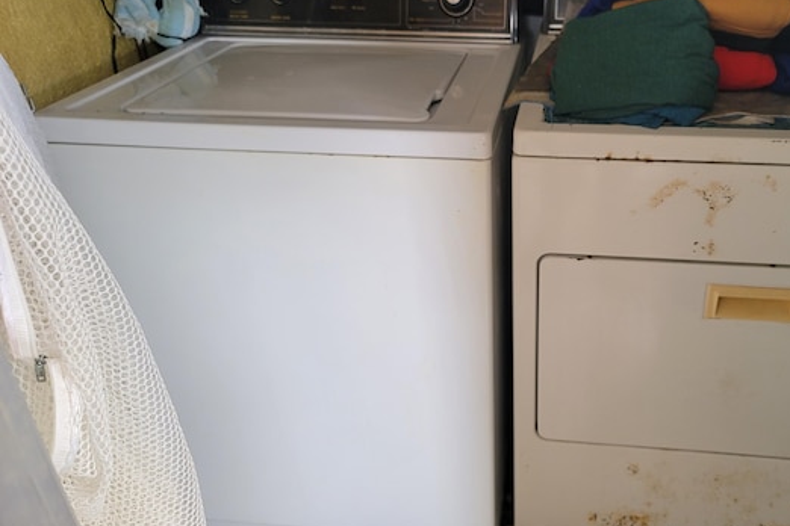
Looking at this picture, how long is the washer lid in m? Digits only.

0.60

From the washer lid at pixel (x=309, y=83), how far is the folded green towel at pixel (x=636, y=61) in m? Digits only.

0.59

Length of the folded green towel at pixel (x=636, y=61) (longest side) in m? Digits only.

0.27

